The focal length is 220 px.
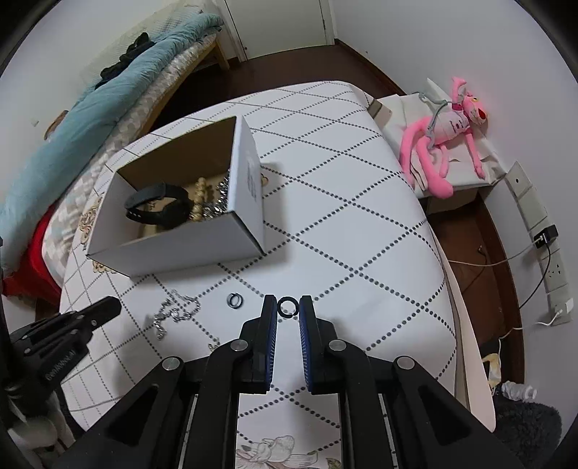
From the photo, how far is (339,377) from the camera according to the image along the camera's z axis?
0.07 m

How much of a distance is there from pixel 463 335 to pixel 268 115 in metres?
0.37

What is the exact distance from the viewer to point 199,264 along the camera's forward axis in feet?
0.67

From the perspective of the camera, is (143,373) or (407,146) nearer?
(143,373)

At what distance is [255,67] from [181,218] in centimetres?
188.9

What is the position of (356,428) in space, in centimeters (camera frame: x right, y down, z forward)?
(1.8, 4.8, 4.2)

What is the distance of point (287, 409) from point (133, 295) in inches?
8.11

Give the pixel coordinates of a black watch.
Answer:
[159,206]

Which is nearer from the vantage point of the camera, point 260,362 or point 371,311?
point 260,362

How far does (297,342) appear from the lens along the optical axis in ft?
0.54

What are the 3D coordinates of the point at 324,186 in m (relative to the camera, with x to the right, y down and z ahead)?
(0.038, -0.059, 0.217)

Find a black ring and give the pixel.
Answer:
(235,300)

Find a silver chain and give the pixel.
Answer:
(173, 310)

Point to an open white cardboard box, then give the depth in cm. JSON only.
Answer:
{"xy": [173, 249], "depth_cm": 16.9}

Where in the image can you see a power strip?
(542,238)

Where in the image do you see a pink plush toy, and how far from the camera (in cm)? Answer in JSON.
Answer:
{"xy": [448, 134], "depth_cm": 46.8}

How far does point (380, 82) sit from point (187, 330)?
5.042ft

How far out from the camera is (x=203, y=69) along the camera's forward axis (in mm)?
1603

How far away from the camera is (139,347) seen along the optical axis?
184 millimetres

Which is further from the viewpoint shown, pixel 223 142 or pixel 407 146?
pixel 407 146

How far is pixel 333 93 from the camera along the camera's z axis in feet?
0.95

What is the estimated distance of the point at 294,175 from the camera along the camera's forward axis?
23.1 centimetres

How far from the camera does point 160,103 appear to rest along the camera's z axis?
2.191ft
